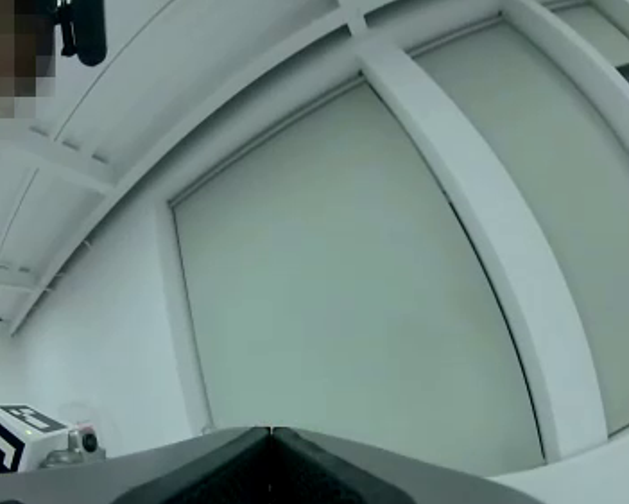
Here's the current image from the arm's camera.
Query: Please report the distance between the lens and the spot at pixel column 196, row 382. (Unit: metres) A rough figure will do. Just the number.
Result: 1.35
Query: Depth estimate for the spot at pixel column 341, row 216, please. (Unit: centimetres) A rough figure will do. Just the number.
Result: 140
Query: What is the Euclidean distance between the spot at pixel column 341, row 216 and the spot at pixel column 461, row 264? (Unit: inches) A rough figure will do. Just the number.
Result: 24
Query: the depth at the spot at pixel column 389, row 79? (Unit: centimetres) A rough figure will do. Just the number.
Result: 133
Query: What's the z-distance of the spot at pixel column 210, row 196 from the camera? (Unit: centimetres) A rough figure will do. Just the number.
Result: 179
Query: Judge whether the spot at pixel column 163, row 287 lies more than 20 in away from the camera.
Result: yes
